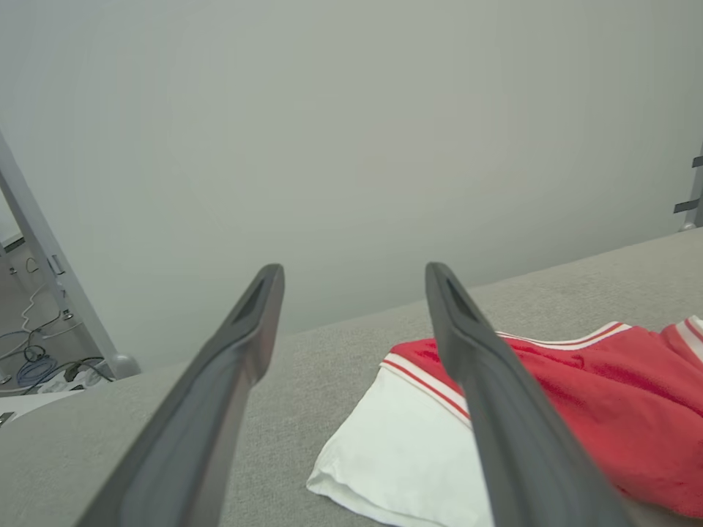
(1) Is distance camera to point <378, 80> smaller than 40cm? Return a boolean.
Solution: False
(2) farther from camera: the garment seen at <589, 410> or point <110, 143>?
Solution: Point <110, 143>
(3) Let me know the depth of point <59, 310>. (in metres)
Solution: 1.394m
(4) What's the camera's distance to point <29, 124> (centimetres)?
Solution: 46.1cm
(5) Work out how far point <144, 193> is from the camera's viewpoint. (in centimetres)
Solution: 53.0cm
